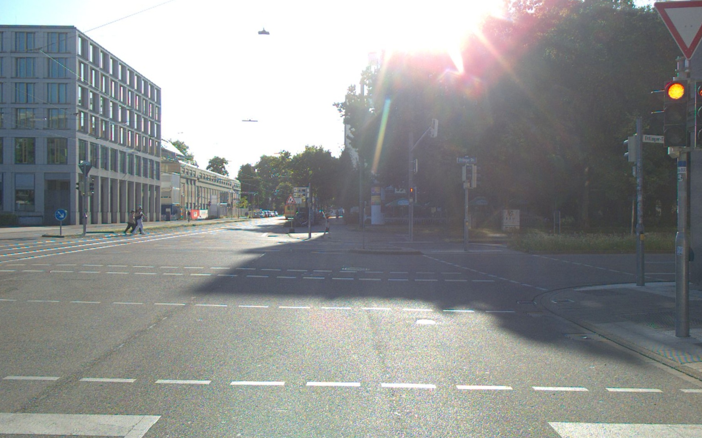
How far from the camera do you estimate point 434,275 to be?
17.3 metres

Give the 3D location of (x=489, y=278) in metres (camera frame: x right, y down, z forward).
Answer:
(3.44, 1.41, 16.64)

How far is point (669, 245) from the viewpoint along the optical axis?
24445 mm

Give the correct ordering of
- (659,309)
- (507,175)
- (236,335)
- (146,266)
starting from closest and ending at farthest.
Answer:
(236,335)
(659,309)
(146,266)
(507,175)

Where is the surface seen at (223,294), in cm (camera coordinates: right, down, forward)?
(-245, 137, 1289)

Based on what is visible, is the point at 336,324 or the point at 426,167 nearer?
the point at 336,324

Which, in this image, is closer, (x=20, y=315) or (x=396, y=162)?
(x=20, y=315)

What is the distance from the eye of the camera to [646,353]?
7882 mm

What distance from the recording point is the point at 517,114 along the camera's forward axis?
139 ft

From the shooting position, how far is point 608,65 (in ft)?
137

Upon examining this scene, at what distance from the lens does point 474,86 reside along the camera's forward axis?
43.5m

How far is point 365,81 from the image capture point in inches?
2036

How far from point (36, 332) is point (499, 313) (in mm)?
6956

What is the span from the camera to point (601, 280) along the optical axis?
16.4 metres

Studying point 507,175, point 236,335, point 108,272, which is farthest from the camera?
point 507,175

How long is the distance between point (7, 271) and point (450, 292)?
1086 centimetres

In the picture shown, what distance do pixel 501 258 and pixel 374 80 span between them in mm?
34796

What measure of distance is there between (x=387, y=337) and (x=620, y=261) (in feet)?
47.5

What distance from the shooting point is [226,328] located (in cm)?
907

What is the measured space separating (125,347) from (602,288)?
1016 centimetres

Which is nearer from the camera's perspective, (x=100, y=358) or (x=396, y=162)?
(x=100, y=358)

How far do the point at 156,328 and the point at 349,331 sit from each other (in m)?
2.59

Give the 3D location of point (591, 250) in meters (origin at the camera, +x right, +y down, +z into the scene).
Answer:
(8.72, 1.08, 24.13)
